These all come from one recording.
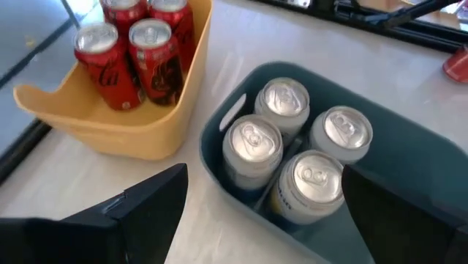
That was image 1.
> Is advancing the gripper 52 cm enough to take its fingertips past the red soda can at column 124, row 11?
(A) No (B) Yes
B
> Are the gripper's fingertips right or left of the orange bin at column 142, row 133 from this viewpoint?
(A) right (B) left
A
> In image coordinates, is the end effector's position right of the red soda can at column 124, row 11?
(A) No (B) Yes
B
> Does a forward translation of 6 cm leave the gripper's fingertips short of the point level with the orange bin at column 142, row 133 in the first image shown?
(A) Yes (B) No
A
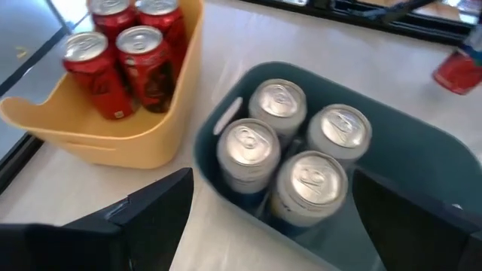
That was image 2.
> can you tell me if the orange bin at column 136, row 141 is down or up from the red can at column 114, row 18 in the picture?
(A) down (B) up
A
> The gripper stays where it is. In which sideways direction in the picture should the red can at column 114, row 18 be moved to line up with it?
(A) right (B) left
A
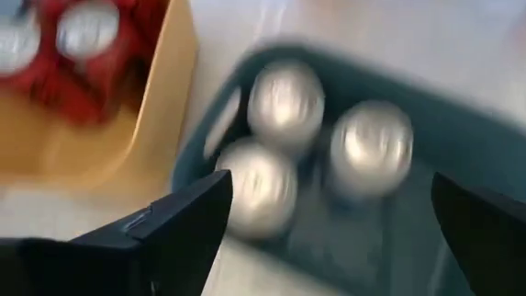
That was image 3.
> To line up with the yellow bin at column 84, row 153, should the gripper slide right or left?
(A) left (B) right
A
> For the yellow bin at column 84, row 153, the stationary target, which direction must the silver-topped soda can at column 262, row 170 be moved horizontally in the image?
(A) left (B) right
A
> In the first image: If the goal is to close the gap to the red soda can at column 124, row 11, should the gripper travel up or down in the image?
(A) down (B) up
B
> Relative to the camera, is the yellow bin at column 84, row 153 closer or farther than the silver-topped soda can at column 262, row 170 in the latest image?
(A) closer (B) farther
B
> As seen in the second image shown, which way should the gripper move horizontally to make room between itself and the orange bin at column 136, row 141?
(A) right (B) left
A
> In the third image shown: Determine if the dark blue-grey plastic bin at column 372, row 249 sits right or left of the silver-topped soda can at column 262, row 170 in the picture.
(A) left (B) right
B
